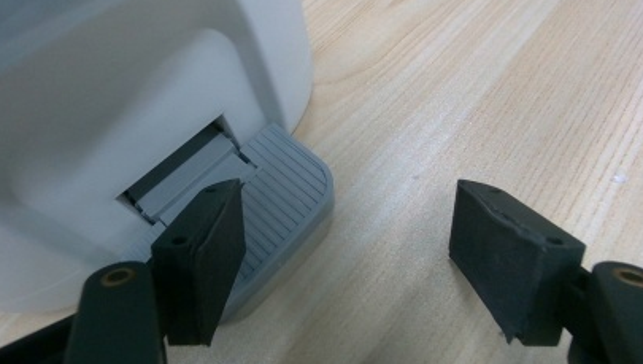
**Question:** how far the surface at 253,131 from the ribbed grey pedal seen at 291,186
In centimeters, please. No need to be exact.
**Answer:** about 3cm

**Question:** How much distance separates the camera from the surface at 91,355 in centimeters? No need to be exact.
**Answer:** about 5cm

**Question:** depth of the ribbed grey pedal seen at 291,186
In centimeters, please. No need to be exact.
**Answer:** about 12cm

